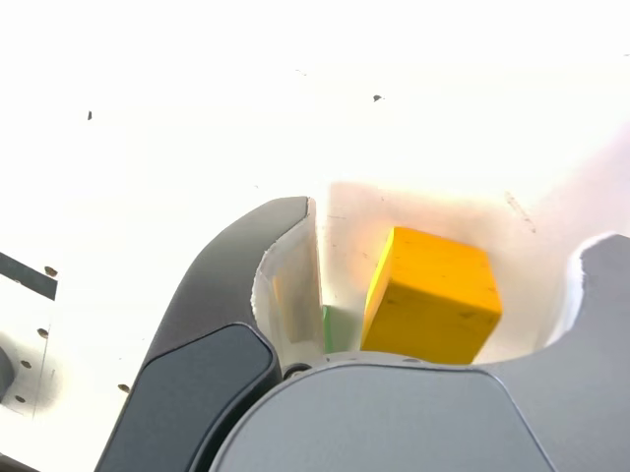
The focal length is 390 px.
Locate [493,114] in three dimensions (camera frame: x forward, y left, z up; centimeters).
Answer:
(13.4, -6.4, 4.3)

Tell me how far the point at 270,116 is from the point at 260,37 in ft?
0.09

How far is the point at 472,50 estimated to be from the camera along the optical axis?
0.412ft

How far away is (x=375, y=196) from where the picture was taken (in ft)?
0.52

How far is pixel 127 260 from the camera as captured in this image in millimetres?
209

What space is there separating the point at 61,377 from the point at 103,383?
0.04 m

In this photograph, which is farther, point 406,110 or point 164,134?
point 164,134

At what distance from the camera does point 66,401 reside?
306 mm

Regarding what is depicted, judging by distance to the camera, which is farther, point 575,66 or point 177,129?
point 177,129

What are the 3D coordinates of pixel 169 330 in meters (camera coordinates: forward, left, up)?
(0.074, 0.027, -0.018)

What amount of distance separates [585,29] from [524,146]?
0.04 metres

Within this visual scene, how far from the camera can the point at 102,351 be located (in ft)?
0.85

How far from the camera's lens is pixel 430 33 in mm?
125

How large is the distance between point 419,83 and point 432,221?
56mm

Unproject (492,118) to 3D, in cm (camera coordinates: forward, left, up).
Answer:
(13.5, -6.4, 4.2)

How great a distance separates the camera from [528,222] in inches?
5.94

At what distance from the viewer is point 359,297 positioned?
0.19 m

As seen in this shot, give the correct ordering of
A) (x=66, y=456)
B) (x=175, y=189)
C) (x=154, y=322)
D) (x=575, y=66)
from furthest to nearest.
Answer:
(x=66, y=456) → (x=154, y=322) → (x=175, y=189) → (x=575, y=66)

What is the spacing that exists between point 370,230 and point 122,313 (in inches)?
6.43

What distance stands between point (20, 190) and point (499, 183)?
23.0cm

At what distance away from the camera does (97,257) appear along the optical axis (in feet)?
0.70

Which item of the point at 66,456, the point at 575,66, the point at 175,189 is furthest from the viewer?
the point at 66,456
